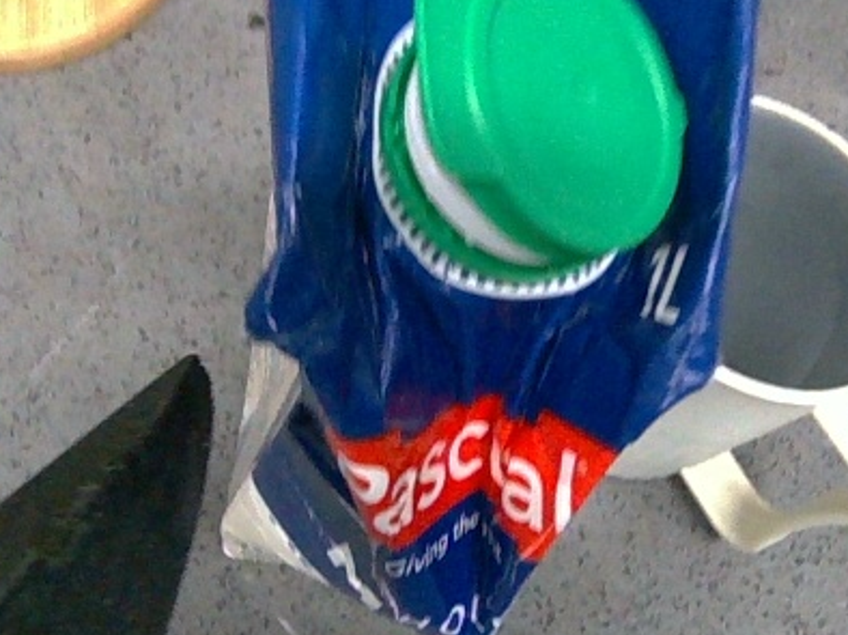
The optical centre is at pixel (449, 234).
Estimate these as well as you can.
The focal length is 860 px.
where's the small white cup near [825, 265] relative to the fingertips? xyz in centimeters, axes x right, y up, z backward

(9.4, 1.3, -13.2)

